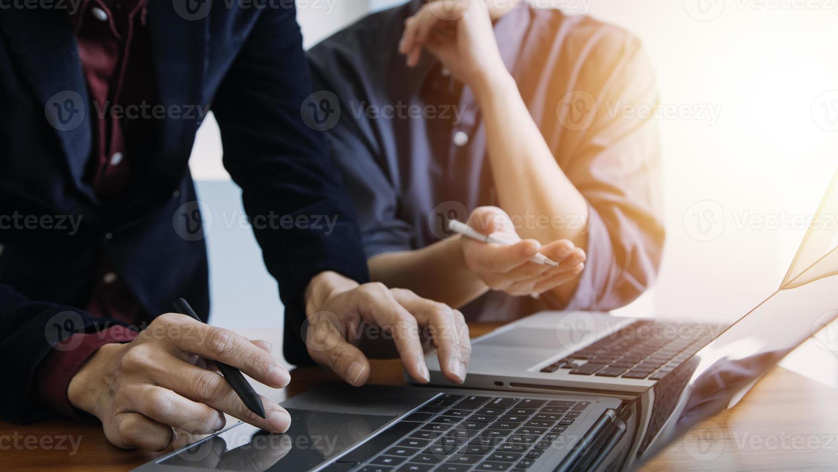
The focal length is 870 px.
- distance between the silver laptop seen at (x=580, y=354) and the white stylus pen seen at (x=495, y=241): 19.9 centimeters
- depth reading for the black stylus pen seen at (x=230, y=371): 59.8 centimeters
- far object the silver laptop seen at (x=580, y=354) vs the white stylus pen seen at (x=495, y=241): the white stylus pen
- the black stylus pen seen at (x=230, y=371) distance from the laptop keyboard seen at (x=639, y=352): 37.3 centimeters
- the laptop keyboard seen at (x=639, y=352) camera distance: 77.7 centimeters
